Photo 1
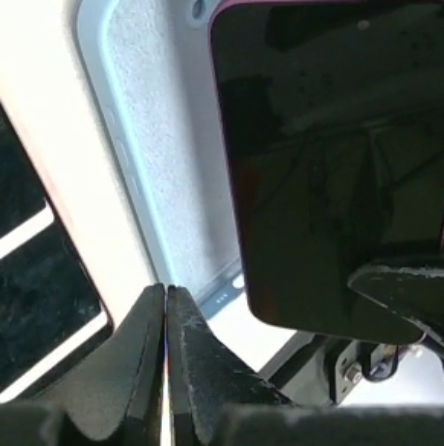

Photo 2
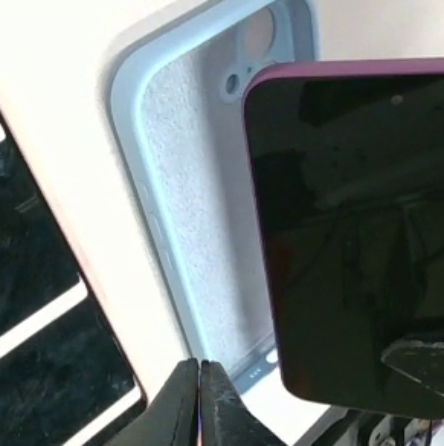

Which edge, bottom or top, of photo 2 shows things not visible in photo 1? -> top
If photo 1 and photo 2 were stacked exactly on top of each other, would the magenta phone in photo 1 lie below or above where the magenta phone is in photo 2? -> above
